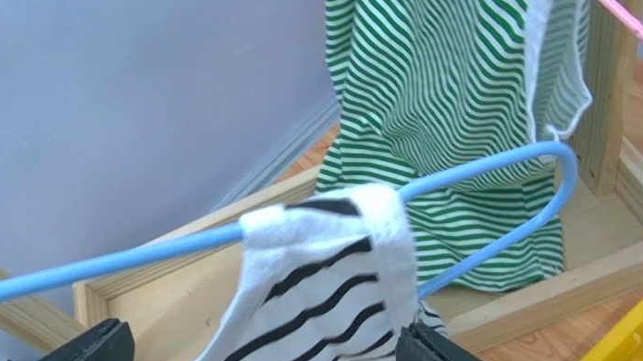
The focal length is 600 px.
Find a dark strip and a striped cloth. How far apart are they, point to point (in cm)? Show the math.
Dark strip: pixel (363, 245), depth ≈ 16.4 cm
Striped cloth: pixel (457, 6), depth ≈ 36.1 cm
Difference across the image ≈ 17.7 cm
Depth difference = 36.1 − 16.4 = 19.7 cm
Straight-line distance = √(difference across the image² + depth difference²) = √(17.7² + 19.7²) = 26.5 cm
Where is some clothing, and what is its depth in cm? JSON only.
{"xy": [296, 358], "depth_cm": 18.9}
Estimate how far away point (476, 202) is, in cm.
57.3
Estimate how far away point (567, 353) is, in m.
0.504
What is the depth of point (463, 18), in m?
0.358
